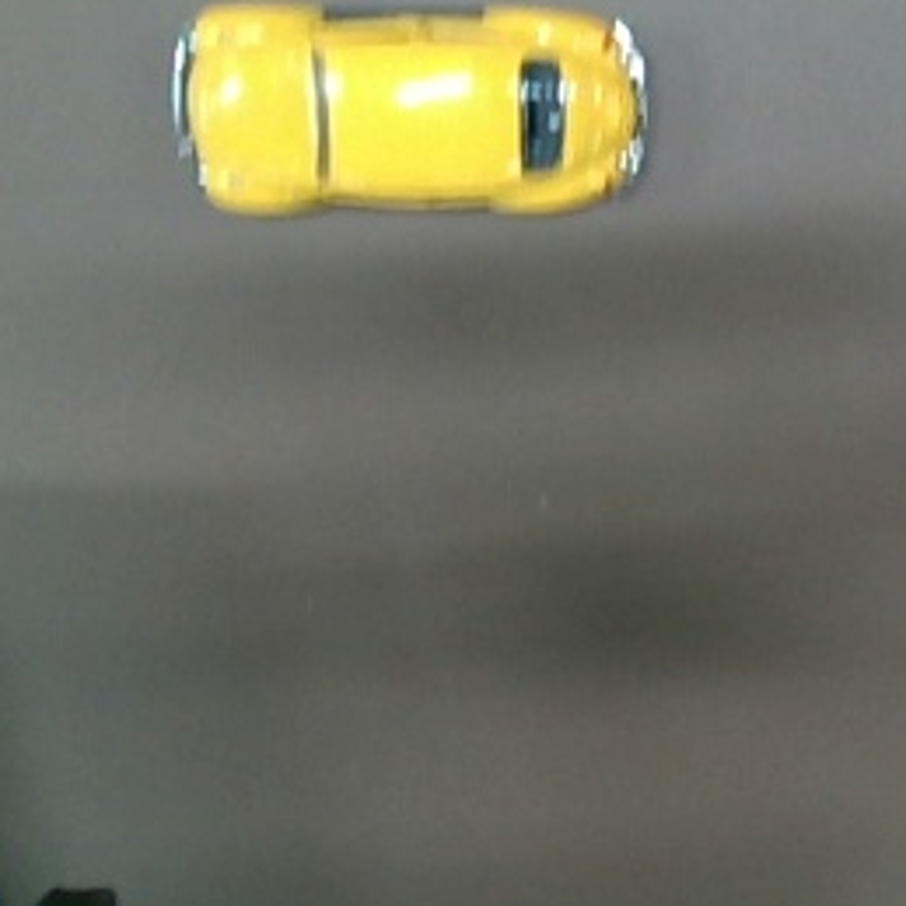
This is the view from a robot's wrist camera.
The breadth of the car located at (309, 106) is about 1.8 in.
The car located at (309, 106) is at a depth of 12.0 in.
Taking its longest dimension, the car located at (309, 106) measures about 4.4 in.
